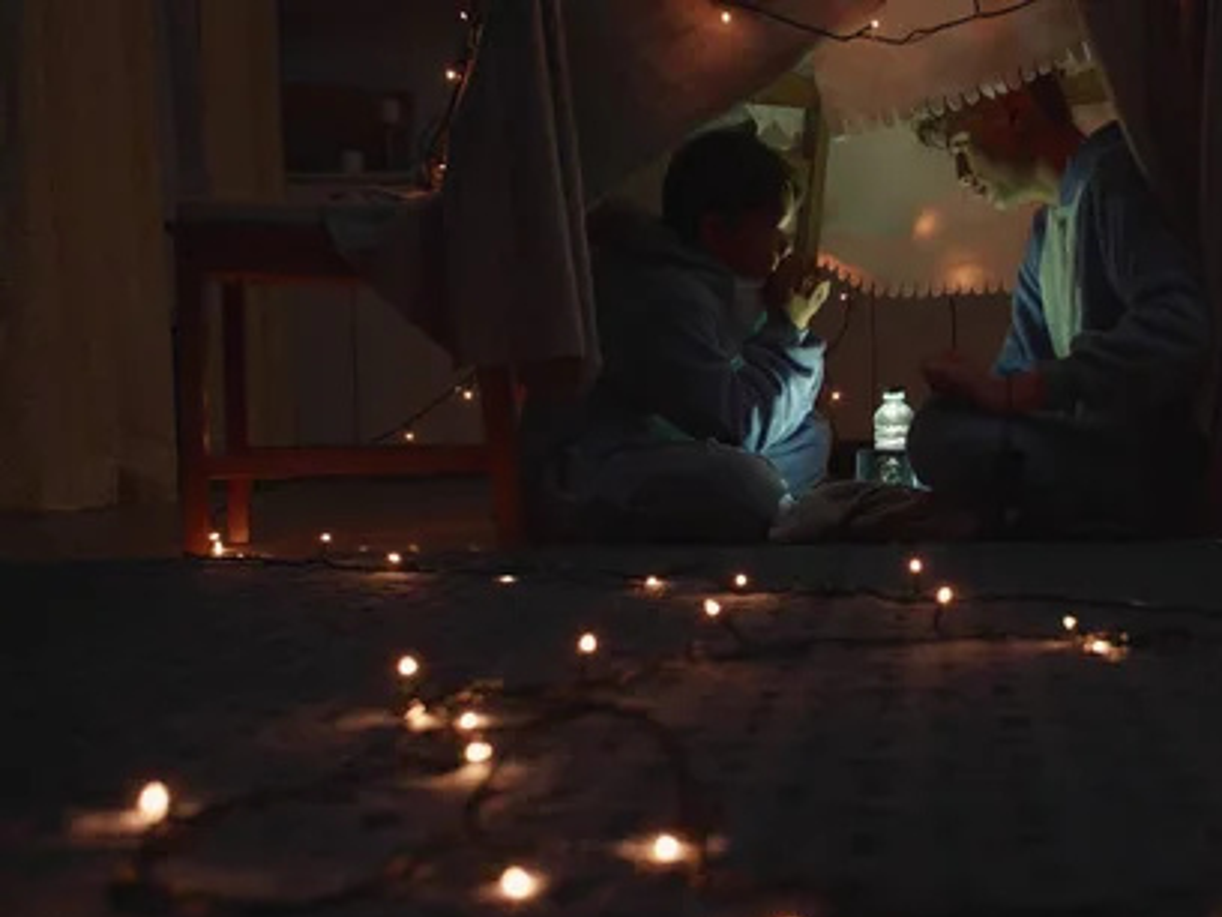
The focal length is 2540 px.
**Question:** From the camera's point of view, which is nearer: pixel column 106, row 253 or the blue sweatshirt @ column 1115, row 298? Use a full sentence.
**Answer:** The nearer to the camera, of pixel column 106, row 253 and the blue sweatshirt @ column 1115, row 298, is the blue sweatshirt @ column 1115, row 298.

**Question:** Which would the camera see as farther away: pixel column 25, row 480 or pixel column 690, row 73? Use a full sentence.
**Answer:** Of the two, pixel column 25, row 480 and pixel column 690, row 73, the farther is pixel column 25, row 480.

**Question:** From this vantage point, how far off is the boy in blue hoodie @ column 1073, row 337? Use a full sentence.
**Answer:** Looking through the camera, the boy in blue hoodie @ column 1073, row 337 is about 4.48 metres away.

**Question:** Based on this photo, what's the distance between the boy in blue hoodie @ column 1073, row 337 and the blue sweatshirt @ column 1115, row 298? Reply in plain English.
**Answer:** Straight-line distance, the boy in blue hoodie @ column 1073, row 337 to the blue sweatshirt @ column 1115, row 298: 0.10 metres.

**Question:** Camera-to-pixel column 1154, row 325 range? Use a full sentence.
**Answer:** Pixel column 1154, row 325 lies at roughly 4.29 metres from the camera.

